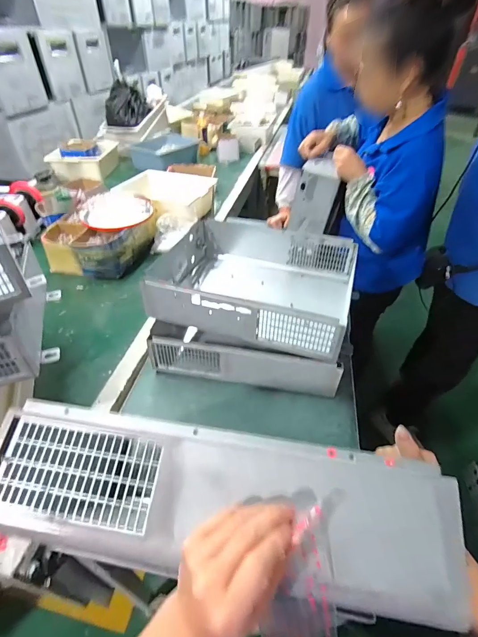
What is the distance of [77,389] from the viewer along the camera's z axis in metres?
0.730

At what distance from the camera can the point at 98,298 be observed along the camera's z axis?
38.19 inches

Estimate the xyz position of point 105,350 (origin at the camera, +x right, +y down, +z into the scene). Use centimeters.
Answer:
(-33.7, 8.1, 81.9)

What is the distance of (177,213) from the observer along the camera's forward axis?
1.179m

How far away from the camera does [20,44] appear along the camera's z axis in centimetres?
141.7

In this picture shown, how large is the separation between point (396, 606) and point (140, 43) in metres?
2.871

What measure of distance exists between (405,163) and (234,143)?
1252mm

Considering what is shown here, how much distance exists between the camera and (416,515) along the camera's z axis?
26.7cm

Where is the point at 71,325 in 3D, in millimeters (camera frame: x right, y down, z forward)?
(-455, 20, 881)

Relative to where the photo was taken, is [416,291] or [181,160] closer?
[416,291]

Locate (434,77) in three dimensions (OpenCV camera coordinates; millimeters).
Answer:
(437, -538, 725)

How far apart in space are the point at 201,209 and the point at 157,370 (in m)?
0.751

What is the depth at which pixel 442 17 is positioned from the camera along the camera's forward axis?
62.8 centimetres

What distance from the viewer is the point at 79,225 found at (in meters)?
1.058

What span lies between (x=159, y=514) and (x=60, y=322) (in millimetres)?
747

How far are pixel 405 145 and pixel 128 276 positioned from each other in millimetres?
844

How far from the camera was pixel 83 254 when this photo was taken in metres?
0.993

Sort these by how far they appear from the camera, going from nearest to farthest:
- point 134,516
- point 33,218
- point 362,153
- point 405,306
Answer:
point 134,516 < point 362,153 < point 33,218 < point 405,306

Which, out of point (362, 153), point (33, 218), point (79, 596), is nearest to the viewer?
point (79, 596)

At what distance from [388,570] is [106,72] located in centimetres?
249.1

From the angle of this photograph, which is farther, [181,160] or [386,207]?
[181,160]

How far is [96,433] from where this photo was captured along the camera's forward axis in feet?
1.028

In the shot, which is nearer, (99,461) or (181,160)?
(99,461)
